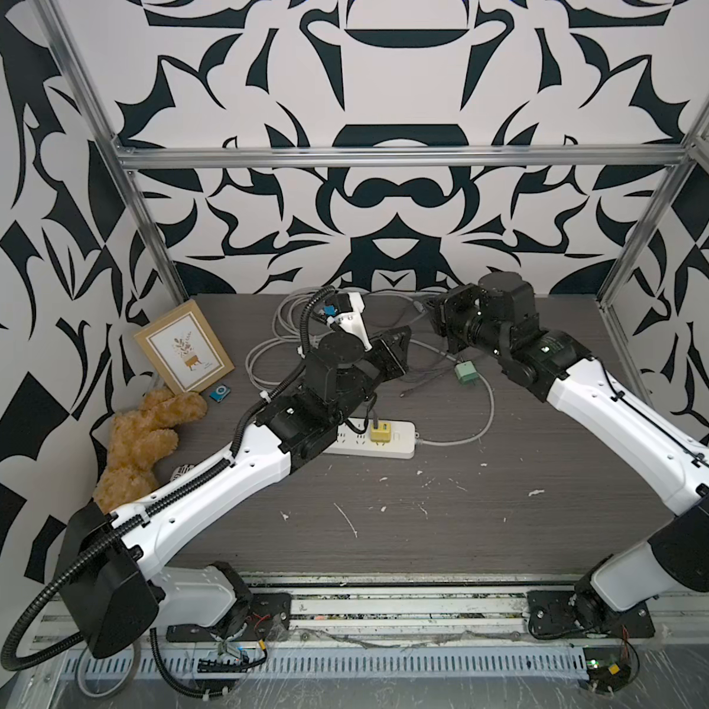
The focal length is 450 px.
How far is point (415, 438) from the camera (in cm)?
94.6
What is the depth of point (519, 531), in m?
0.850
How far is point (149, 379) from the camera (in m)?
1.124
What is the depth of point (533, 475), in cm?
92.8
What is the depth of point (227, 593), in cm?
62.5
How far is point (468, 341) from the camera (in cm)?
64.9
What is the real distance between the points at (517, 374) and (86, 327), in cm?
80.9
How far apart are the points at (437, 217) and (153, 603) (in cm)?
93.0
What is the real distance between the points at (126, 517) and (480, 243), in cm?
97.8
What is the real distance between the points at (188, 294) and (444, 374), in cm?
74.7
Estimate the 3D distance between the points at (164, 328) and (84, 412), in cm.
21.7
